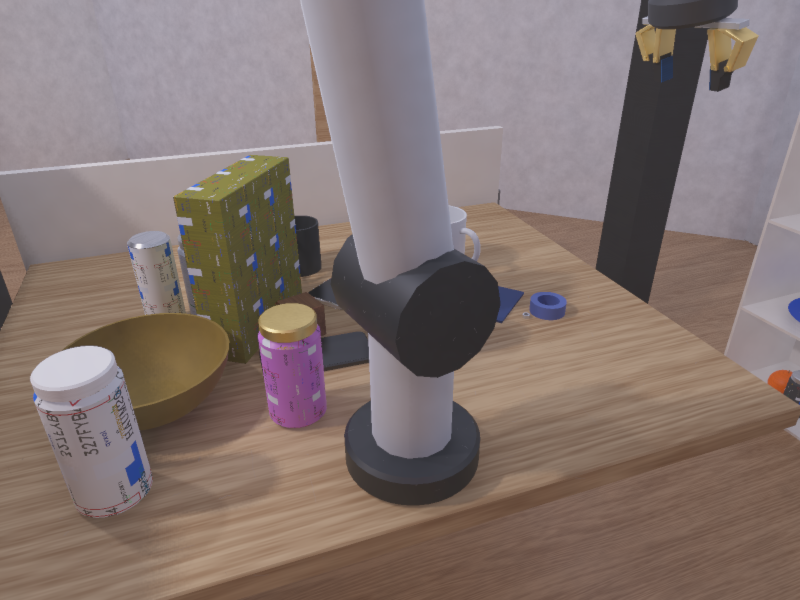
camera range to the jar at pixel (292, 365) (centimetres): 59.4
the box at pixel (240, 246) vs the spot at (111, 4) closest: box at pixel (240, 246)
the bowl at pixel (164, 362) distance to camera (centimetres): 72.8
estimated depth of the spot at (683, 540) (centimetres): 126.1
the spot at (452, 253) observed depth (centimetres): 46.4
